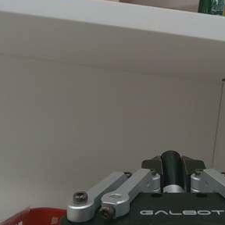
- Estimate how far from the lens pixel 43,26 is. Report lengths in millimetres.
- Pixel 43,26 sits about 250 millimetres away.
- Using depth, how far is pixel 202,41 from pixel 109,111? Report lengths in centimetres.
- Estimated: 25.4 centimetres.
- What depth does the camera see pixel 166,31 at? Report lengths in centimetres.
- Roughly 20.9 centimetres.
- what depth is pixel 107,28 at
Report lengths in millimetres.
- Looks like 224 millimetres.
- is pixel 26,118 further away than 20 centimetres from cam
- Yes.
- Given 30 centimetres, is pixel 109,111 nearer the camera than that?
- No.
